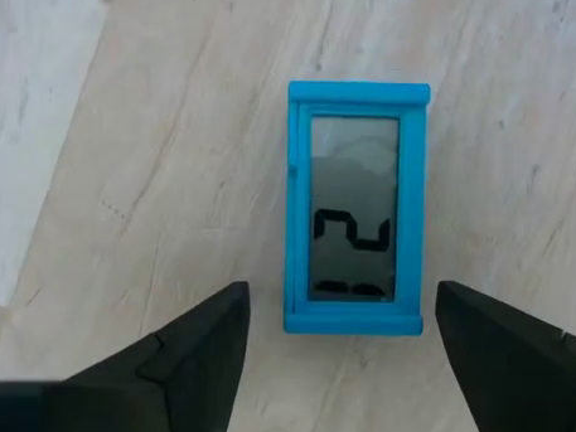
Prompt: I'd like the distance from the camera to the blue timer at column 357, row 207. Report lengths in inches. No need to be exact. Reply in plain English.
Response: About 4 inches from the camera.

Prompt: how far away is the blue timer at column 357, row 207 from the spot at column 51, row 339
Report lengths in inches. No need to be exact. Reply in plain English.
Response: 4 inches

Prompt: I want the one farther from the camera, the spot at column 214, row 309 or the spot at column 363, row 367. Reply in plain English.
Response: The spot at column 363, row 367 is the farther one.

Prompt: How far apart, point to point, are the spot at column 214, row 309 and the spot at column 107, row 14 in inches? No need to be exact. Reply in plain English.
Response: I get 3 inches.

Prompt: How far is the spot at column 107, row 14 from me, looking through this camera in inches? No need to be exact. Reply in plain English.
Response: 4 inches.

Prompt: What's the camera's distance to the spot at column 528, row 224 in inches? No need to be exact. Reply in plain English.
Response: The camera is 4 inches from the spot at column 528, row 224.

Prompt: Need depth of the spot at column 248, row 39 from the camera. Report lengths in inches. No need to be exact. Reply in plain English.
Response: Close to 4 inches.

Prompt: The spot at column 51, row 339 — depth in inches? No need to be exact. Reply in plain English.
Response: Close to 4 inches.

